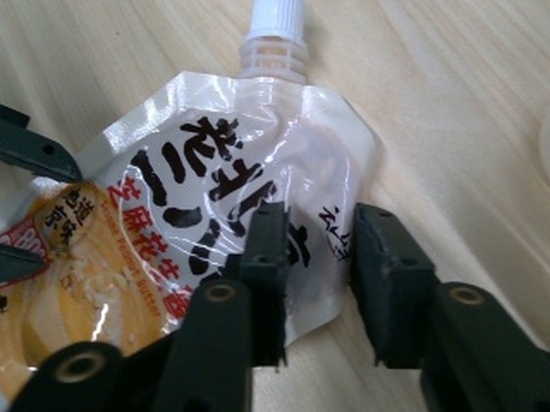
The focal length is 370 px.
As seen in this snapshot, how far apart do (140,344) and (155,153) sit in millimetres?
57

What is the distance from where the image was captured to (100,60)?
5.86 inches

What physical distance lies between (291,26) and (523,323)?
0.357ft

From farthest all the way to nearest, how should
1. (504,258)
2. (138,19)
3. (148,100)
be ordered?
(138,19) > (148,100) > (504,258)

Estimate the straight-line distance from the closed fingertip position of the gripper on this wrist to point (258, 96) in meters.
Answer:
0.04

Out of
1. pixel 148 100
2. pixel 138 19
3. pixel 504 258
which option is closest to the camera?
pixel 504 258

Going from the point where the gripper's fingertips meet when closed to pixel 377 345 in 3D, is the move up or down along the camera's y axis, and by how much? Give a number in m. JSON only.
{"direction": "down", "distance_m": 0.022}

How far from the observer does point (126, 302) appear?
0.357 ft

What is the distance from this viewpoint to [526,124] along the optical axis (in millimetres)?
110

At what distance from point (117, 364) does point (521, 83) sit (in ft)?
0.43

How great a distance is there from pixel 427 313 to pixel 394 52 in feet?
0.30

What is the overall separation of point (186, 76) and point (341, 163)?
0.199 feet

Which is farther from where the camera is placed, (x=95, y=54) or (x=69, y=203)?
(x=95, y=54)

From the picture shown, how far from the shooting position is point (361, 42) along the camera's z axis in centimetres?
12.7

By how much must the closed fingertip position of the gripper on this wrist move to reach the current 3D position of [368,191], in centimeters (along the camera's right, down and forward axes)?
(1.8, -1.1, 0.3)

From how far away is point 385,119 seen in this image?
120 mm

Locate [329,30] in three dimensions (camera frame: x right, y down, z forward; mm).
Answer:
(19, -62, 131)

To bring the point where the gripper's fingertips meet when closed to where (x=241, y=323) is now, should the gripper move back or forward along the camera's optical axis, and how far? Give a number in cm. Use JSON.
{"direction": "back", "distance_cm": 5.3}

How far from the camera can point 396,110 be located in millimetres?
120

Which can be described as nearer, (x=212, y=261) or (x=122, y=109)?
(x=212, y=261)

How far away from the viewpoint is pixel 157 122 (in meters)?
0.13

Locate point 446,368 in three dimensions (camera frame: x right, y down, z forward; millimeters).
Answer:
(29, 27, 62)

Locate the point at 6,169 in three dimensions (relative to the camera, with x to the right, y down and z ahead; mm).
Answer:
(-105, -14, 147)

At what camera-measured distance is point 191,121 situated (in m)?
0.12

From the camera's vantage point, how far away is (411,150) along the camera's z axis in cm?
11.6

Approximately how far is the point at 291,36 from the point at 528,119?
7.6cm

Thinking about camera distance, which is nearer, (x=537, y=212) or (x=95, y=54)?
(x=537, y=212)
